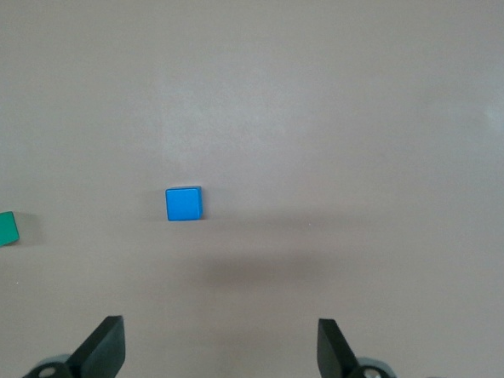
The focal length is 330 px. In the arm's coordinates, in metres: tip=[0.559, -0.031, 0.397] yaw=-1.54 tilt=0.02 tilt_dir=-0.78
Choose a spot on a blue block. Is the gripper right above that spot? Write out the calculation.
Blue block: pixel (184, 200)
Spot straight below the gripper: (234, 216)
Offset right in the picture ≈ -0.076 m
Offset up in the picture ≈ 0.032 m
Picture right, in the arm's axes = (cos(yaw), sin(yaw)) = (cos(-1.54), sin(-1.54)) = (0.031, -1.000)
Picture up, in the arm's axes = (-sin(yaw), cos(yaw)) = (1.000, 0.031)
Move = offset right × picture right + offset up × picture up = -0.076 × (0.031, -1.000) + 0.032 × (1.000, 0.031) = (0.030, 0.077) m
Target = tip + move = (0.559, -0.031) + (0.030, 0.077) = (0.589, 0.046) m
Length of the move = √(0.030² + 0.077²) = 0.083 m
Lined up (within 0.02 m)? 0.083 ≥ 0.02, so no
